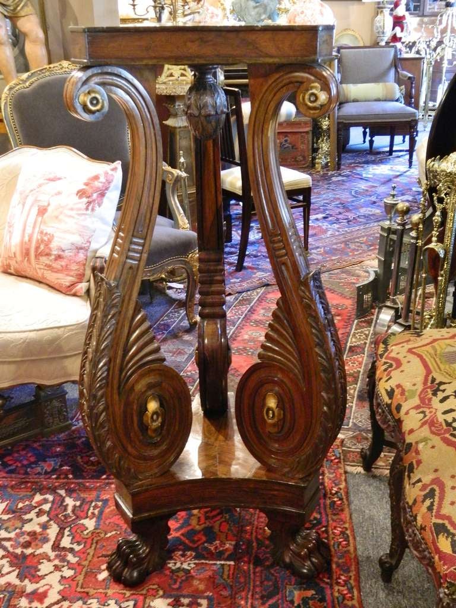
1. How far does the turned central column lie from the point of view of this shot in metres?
About 2.02 meters.
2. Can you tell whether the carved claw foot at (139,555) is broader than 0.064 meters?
Yep.
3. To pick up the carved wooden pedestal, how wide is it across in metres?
About 0.44 meters.
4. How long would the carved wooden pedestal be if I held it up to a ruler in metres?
About 1.01 meters.
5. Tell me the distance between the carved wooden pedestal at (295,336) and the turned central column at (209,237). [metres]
About 0.32 meters.
